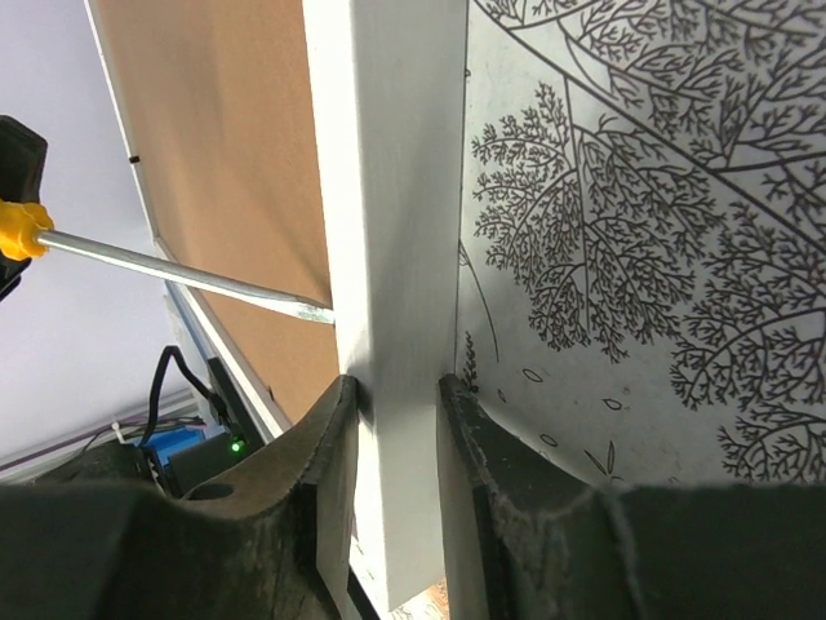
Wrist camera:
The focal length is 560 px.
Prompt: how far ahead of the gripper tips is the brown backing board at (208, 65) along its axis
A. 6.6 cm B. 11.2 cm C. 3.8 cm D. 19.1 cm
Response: B.

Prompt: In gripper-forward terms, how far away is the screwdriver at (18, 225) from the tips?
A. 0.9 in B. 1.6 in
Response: B.

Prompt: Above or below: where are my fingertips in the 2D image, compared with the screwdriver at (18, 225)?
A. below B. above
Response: A.

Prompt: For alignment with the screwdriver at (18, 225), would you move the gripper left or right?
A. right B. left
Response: B.

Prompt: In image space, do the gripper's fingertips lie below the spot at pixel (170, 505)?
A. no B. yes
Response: A.

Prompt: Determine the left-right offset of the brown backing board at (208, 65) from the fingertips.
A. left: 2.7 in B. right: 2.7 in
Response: A.

